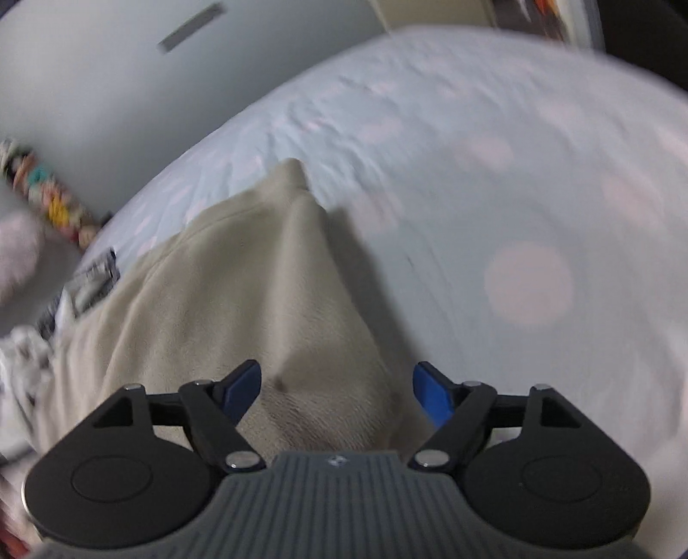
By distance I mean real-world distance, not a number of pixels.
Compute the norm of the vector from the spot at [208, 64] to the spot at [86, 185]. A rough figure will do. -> Approximately 118 cm.
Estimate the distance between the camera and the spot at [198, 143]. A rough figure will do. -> Approximately 105 cm.
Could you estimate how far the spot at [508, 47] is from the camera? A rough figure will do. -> Approximately 46 cm.
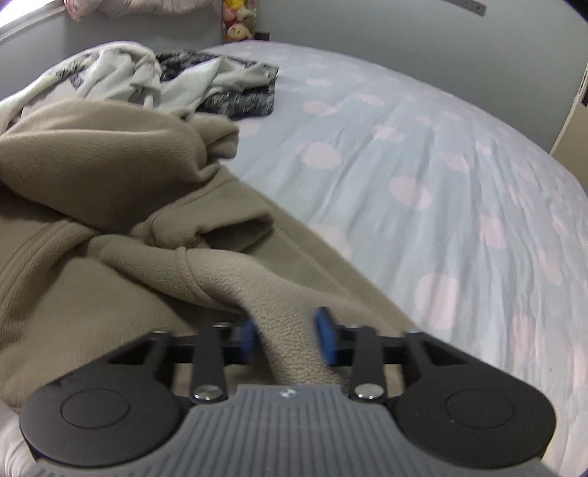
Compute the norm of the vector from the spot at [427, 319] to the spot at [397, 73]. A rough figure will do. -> Approximately 99 cm.
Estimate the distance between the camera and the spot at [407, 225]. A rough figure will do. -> Approximately 31 cm.
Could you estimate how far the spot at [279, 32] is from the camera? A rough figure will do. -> Approximately 159 cm.
